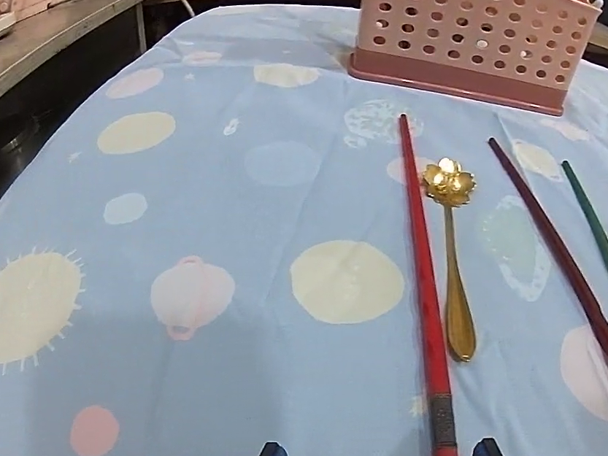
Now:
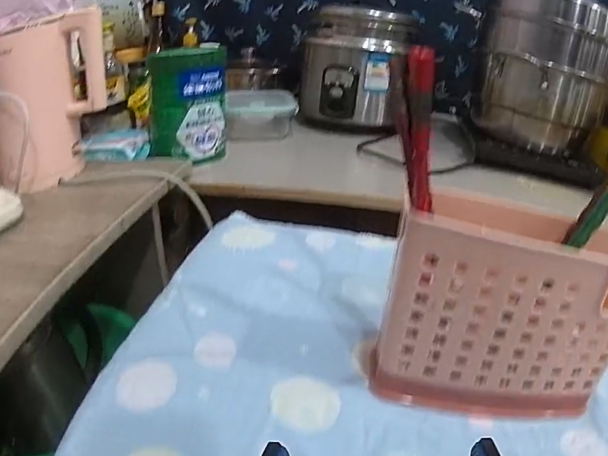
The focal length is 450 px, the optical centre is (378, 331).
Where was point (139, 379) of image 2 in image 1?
[130, 81]
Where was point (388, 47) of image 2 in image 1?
out of view
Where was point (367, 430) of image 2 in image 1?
[346, 90]
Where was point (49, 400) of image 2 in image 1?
hidden
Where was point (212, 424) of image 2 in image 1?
[195, 93]
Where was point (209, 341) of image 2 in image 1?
[196, 54]
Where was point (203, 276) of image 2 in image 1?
[189, 31]
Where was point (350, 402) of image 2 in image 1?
[330, 76]
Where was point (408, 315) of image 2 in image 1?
out of view
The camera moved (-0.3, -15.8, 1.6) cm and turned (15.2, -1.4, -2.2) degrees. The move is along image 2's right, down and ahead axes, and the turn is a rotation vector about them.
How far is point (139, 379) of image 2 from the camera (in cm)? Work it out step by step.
Same point in image 1: (130, 81)
Lens distortion: too large to triangulate
Estimated depth ≈ 30.4 cm
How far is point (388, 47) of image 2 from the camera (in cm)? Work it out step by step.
Same point in image 1: out of view, so can't triangulate
Estimated depth ≈ 72.4 cm
